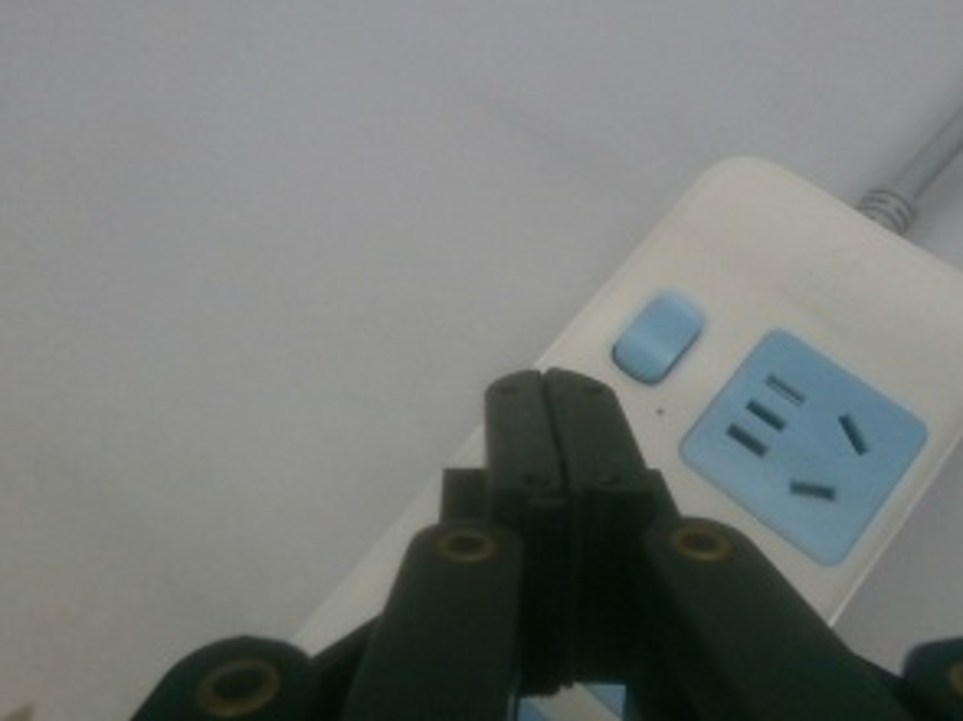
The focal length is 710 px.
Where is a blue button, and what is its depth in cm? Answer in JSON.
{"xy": [663, 332], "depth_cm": 14.2}
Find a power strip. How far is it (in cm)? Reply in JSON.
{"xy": [797, 349], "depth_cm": 13.9}
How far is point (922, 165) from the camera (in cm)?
16.5
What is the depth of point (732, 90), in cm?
20.0
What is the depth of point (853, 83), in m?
0.198
